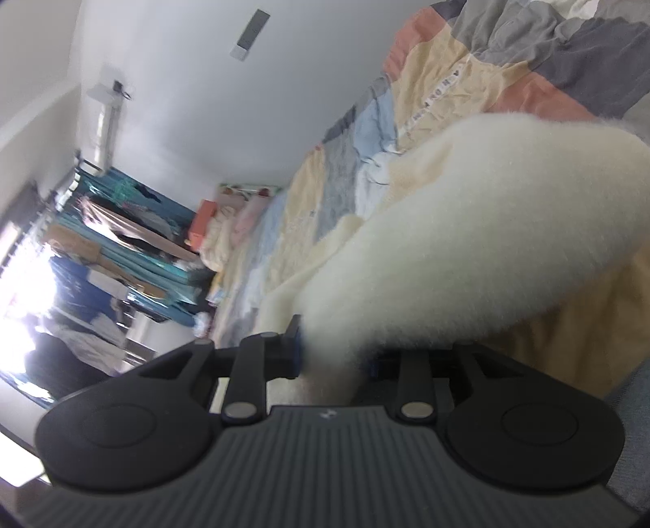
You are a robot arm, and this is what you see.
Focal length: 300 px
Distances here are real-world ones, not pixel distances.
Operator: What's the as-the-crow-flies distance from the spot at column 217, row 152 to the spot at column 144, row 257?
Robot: 90 centimeters
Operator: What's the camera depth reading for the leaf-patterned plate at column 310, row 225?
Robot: The camera can't see the leaf-patterned plate from here.
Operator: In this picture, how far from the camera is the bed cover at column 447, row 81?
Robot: 43 centimeters
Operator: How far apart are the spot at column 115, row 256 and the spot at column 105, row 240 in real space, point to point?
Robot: 16 centimeters
